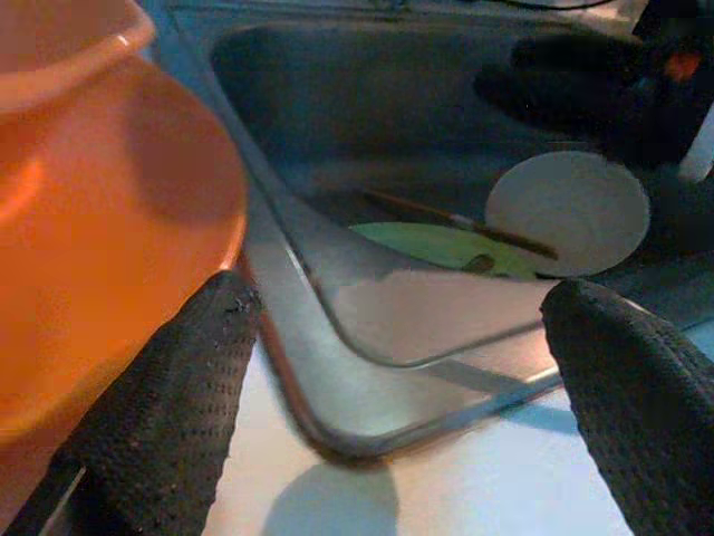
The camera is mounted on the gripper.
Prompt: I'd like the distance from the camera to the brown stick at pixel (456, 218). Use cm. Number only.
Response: 49.5

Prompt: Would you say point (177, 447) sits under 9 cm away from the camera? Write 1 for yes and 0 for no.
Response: 1

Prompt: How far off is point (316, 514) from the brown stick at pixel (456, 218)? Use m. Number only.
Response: 0.413

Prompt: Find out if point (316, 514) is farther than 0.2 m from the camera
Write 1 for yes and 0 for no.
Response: 0

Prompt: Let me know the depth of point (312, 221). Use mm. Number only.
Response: 198

